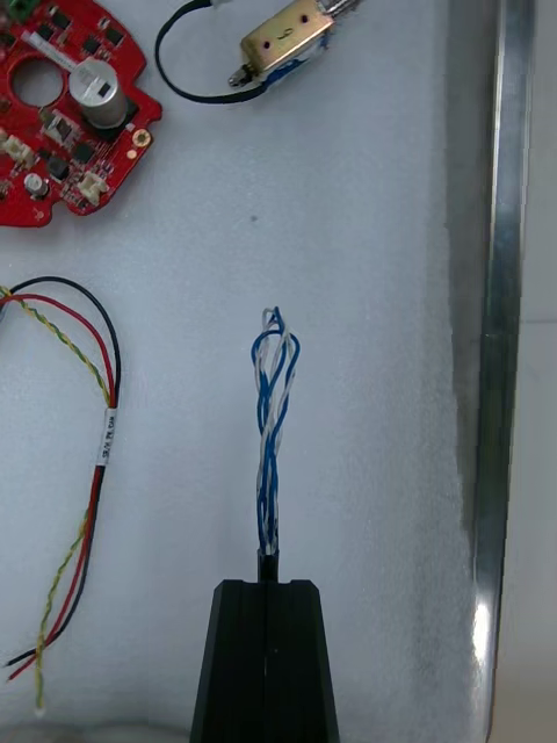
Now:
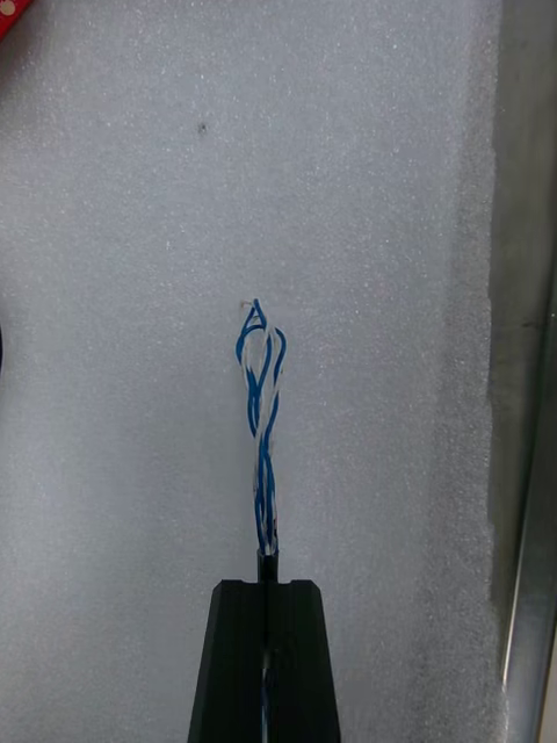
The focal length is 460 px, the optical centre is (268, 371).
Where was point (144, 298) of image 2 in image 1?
[217, 333]
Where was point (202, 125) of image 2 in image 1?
[255, 218]
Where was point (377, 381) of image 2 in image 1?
[378, 384]
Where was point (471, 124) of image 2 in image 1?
[433, 211]
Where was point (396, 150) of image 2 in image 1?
[384, 229]
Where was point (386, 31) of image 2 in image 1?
[374, 155]
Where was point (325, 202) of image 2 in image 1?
[338, 265]
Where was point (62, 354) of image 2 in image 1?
[161, 373]
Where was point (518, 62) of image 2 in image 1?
[461, 170]
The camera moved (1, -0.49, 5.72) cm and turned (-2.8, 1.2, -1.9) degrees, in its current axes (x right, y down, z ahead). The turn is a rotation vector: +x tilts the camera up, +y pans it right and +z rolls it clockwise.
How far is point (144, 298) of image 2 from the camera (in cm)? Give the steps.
Match in image 1: (217, 333)
Lens distortion: small
Corrected for the turn = (217, 333) rotated by (2.8, -1.2, 1.9) degrees = (209, 308)
Disparity in x = 209 − 144 = 65 px
Pixels from centre = 209 − 268 = -59 px
Depth = (focal length × move right − pixels from centre × move ahead) / disparity = (460 × 1 − (-59) × 5.72) / 65 = (460 − (-337.48)) / 65 = 797.48 / 65 = 12.3 cm
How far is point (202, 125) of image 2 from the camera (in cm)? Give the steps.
Match in image 1: (255, 218)
Lens distortion: small
Corrected for the turn = (255, 218) rotated by (2.8, -1.2, 1.9) degrees = (251, 192)
Disparity in y = 192 − 125 = 67 px
Pixels from centre = 192 − 371 = -179 px
Depth = (focal length × move down − pixels from centre × move ahead) / disparity = (460 × (-0.49) − (-179) × 5.72) / 67 = (-225.4 − (-1023.88)) / 67 = 798.48 / 67 = 11.9 cm
